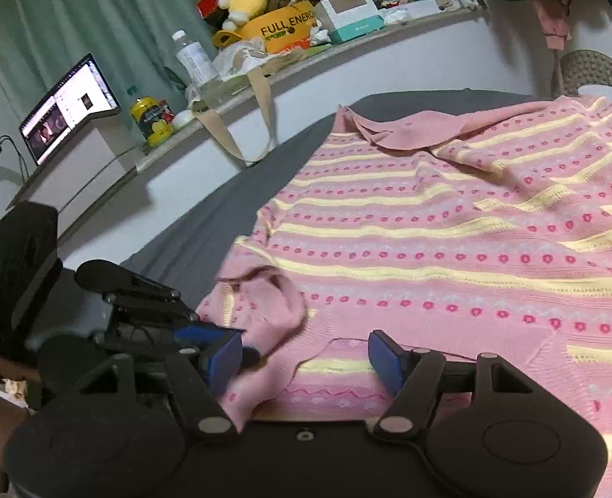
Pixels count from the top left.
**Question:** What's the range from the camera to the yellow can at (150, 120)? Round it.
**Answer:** 57 cm

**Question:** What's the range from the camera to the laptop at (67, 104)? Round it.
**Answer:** 54 cm

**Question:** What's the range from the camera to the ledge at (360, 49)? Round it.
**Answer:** 70 cm

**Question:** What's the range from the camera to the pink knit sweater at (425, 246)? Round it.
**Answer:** 23 cm

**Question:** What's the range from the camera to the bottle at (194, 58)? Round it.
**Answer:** 55 cm

